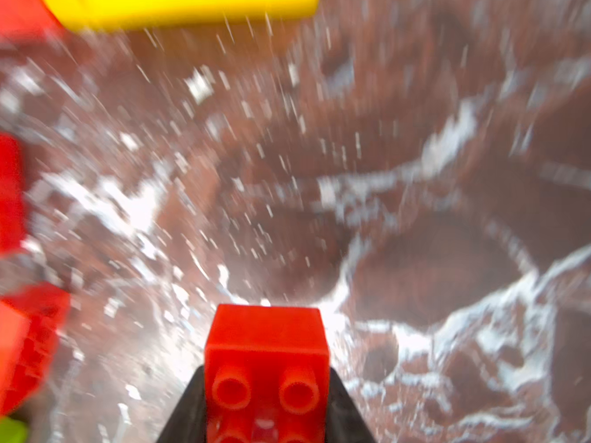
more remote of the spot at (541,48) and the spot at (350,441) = the spot at (541,48)
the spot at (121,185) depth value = 16.2 centimeters
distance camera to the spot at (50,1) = 11.6 centimeters
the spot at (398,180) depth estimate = 16.2 centimeters
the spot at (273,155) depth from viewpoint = 16.1 centimeters
